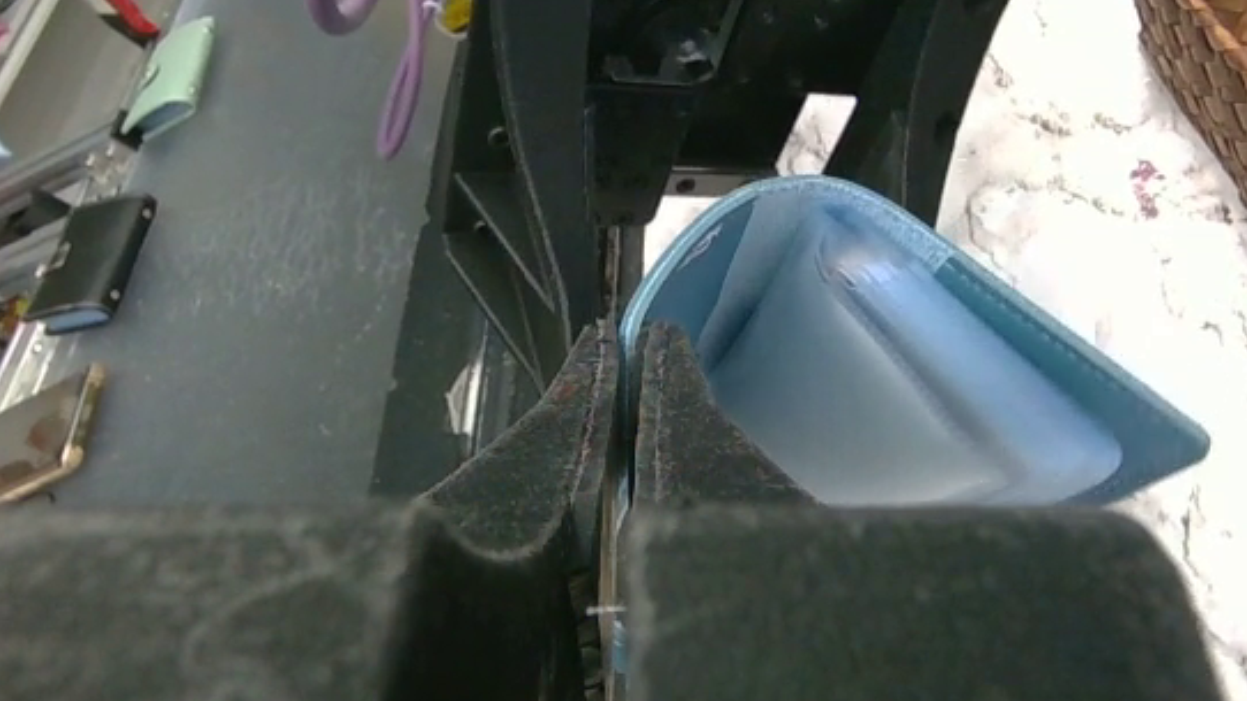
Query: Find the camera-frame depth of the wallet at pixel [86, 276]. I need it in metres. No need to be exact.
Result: 0.66 m
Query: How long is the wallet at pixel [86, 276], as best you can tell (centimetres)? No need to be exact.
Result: 11 cm
